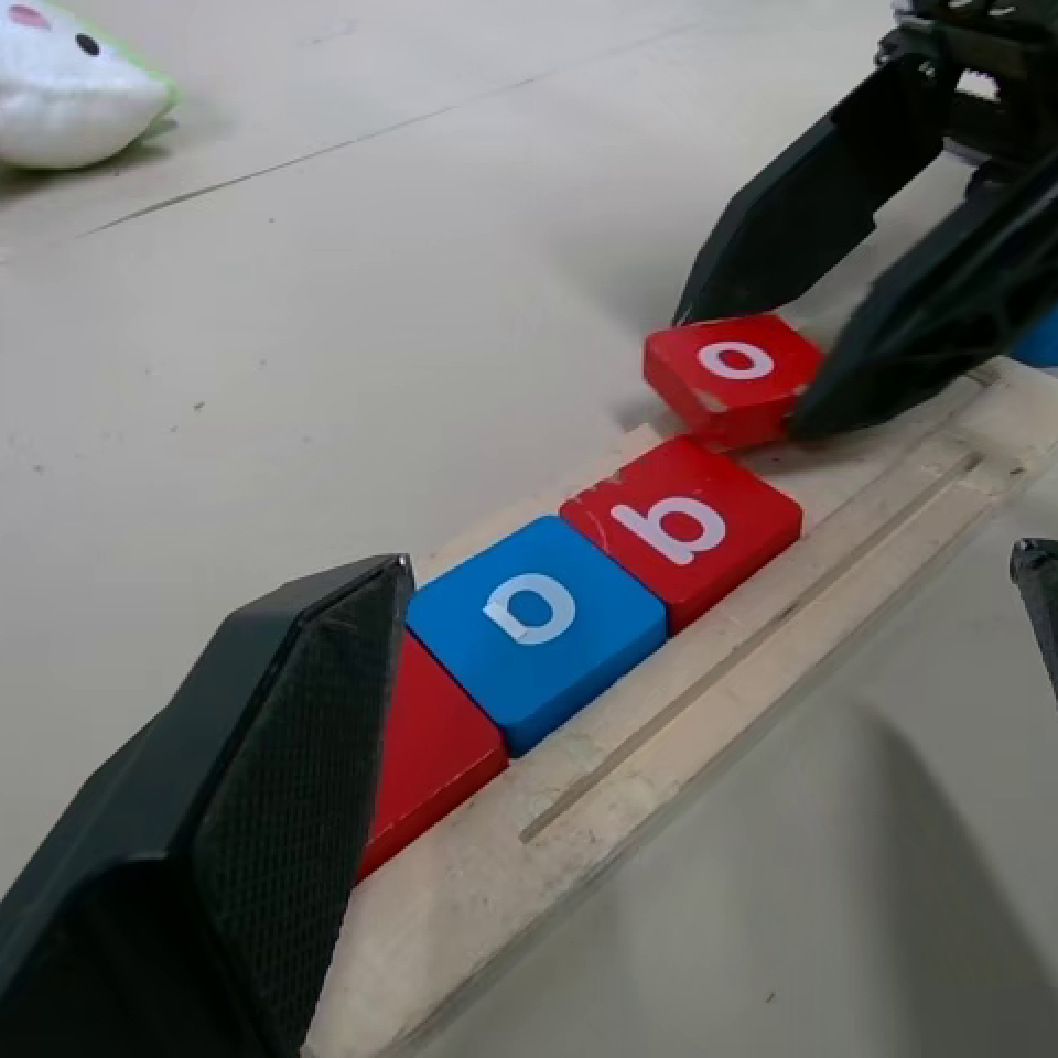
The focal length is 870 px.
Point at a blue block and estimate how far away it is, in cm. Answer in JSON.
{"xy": [538, 622], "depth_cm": 13.2}
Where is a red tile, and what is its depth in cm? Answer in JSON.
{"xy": [446, 754], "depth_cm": 11.7}
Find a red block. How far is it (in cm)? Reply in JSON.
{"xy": [686, 519], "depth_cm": 14.7}
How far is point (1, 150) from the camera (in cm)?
26.4
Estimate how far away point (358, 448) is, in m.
0.178
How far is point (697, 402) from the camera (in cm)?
15.8
